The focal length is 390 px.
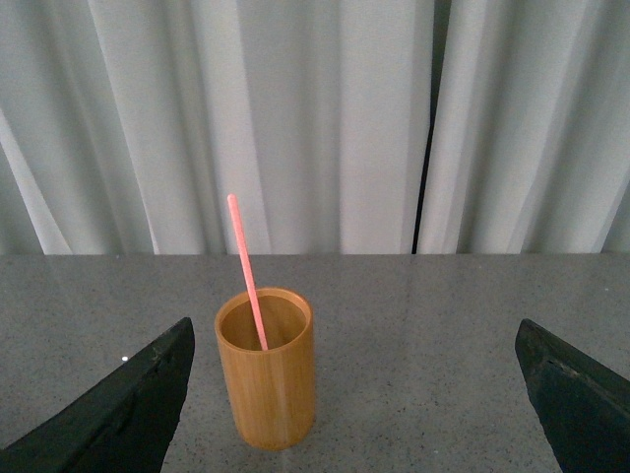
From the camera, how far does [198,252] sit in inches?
26.00

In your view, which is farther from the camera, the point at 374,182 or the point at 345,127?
the point at 374,182

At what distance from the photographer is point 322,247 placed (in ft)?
2.224

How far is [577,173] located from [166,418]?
700mm

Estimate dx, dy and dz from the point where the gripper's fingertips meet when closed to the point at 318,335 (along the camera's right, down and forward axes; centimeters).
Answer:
(-0.5, 9.3, 38.3)

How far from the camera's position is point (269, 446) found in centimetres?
35.0

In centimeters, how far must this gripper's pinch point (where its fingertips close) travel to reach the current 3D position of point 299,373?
23.1

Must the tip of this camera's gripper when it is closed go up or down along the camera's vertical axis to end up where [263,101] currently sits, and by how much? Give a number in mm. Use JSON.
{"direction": "up", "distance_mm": 205}

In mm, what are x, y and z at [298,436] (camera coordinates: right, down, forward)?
(-15, 177, 355)

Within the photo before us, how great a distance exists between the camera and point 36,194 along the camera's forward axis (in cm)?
58.9

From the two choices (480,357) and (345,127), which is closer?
(480,357)

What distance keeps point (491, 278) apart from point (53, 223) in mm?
686

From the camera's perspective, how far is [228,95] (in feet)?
1.672

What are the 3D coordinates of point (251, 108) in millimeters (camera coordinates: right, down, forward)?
(-84, -173, 512)

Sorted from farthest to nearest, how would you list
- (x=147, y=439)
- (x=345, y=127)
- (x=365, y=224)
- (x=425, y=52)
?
1. (x=365, y=224)
2. (x=345, y=127)
3. (x=425, y=52)
4. (x=147, y=439)

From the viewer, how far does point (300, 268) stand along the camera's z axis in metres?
0.609

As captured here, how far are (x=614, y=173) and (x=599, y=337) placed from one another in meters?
0.253

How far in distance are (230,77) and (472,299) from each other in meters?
0.436

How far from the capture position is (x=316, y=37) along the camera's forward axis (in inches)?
20.09

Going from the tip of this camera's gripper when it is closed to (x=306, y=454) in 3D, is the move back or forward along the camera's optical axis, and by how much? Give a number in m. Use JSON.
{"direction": "forward", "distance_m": 0.249}

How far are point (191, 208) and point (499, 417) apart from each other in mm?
501

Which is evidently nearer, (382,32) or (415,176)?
(382,32)

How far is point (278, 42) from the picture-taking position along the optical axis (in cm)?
48.8

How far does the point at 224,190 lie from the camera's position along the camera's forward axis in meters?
0.604

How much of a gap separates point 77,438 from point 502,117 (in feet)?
2.038

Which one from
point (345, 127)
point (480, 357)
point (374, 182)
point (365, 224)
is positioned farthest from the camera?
point (365, 224)

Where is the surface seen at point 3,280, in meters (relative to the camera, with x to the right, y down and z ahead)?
(-0.477, 0.060, 0.593)
